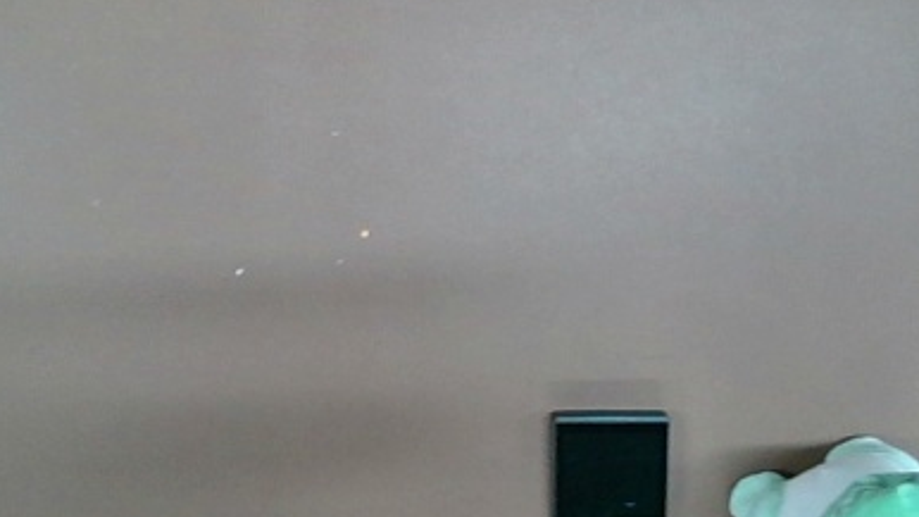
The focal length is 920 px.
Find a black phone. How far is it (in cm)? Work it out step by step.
Position in the image: (608, 453)
Endpoints: (553, 477), (665, 477)
Size in the image = 665 − 553 = 112 px
Physical size ≈ 6.9 cm
Depth = focal length × physical size ÷ size in the image = 920 × 6.9 ÷ 112 = 56.7 cm
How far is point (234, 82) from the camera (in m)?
0.558
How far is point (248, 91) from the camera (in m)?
0.558
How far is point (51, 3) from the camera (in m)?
0.554
